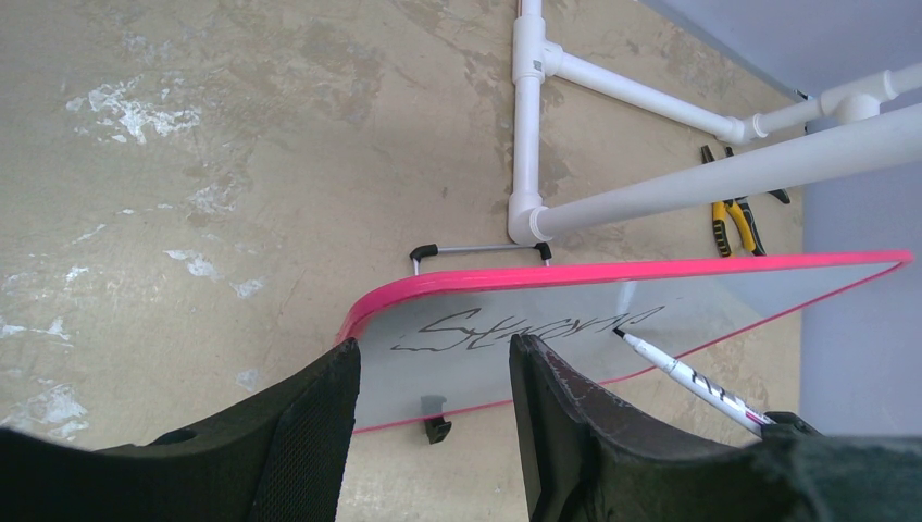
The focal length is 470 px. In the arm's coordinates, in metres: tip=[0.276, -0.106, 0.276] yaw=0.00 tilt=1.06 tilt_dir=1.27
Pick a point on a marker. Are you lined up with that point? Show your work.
Marker: pixel (721, 399)
Going straight down, the gripper lands at: (410, 340)
Offset right in the image ≈ 0.154 m
Offset up in the image ≈ -0.029 m
Image right, in the arm's axes = (cos(yaw), sin(yaw)) = (cos(0.00), sin(0.00)) = (1.000, 0.000)
Image up, in the arm's axes = (-sin(yaw), cos(yaw)) = (0.000, 1.000)
Move = offset right · image right + offset up · image up = 0.154 · (1.000, 0.000) + (-0.029) · (0.000, 1.000) = (0.154, -0.029) m
New position = tip + move = (0.276, -0.106) + (0.154, -0.029) = (0.430, -0.135) m
Length of the move = √(0.154² + (-0.029)²) = 0.157 m
Lined up (within 0.02 m)? 0.157 ≥ 0.02, so no
